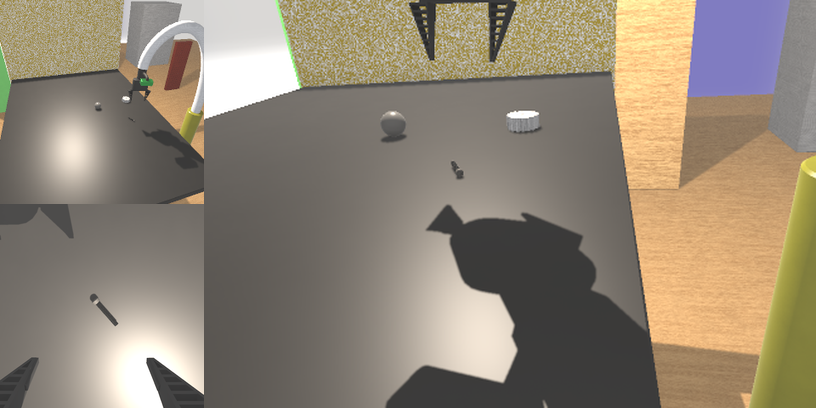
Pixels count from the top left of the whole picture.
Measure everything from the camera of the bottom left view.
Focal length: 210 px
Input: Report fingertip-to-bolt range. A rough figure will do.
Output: 12 centimetres.
